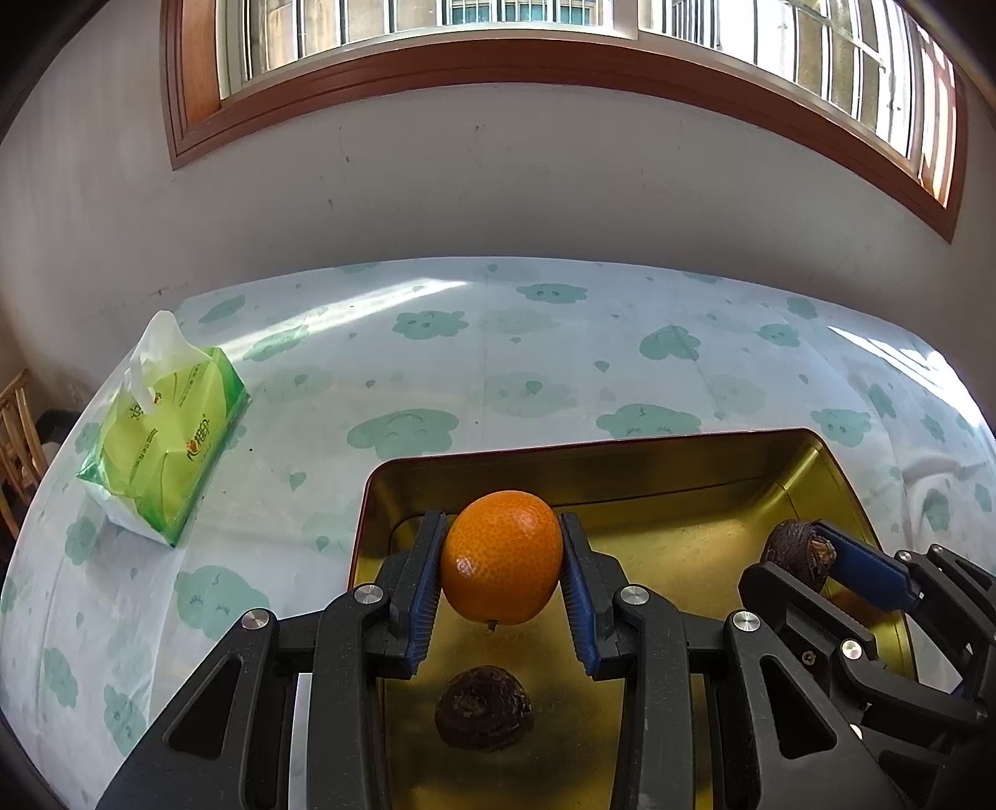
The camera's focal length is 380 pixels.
**Question:** To bring the green tissue pack to the large orange seen at <503, 549>, is the motion to the right or to the left in the image?
**Answer:** Right.

**Question:** The green tissue pack is the destination. Which way should the smooth dark purple fruit seen at <485, 709> be pushed: left or right?
**Answer:** Left.

**Question:** Can you tell me if the large orange seen at <503, 549> is too wide for a gripper that opens to 0.06 m? Return a boolean.
**Answer:** False

**Question:** Thinking about the smooth dark purple fruit seen at <485, 709>, would the green tissue pack need to go farther away from the camera or closer to the camera to end up in the same spot?
**Answer:** Closer.

